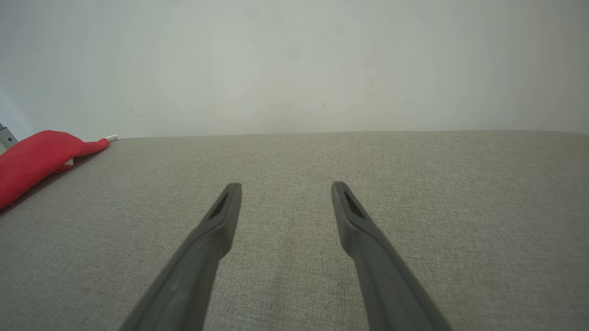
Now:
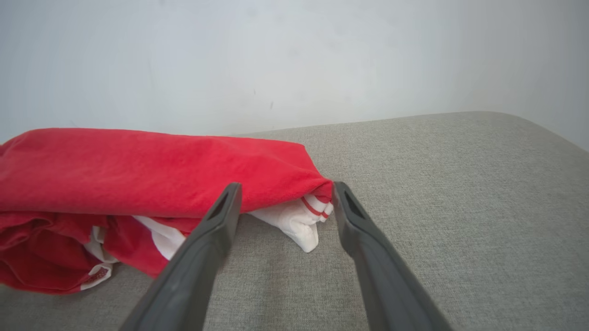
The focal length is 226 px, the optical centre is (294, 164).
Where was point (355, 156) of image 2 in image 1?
[427, 171]
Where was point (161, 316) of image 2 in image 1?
on the gripper
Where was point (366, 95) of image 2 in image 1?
[428, 102]
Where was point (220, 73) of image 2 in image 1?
[275, 69]
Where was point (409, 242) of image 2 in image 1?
[507, 285]
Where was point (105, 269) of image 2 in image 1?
hidden
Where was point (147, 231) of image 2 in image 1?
hidden
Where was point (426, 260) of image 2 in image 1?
[529, 310]
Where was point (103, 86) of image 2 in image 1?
[162, 76]
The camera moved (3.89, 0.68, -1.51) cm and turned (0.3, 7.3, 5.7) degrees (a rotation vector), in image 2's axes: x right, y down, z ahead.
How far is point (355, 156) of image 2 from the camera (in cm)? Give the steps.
Same point in image 1: (427, 171)
Lens distortion: small
With the camera's turn undone = (427, 171) rotated by (-0.3, -7.3, -5.7) degrees = (391, 161)
Parallax in x = 391 - 355 = 36 px
Pixels from centre = 391 - 294 = 97 px
Depth = (focal length * move right - pixels from centre * move ahead) / parallax = (226 * 3.89 - 97 * (-1.51)) / 36 = (879.14 - (-146.47)) / 36 = 1025.61 / 36 = 28.5 cm
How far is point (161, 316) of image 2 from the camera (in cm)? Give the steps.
Same point in image 1: it moves with the camera, so can't triangulate
Estimated depth: about 5.3 cm
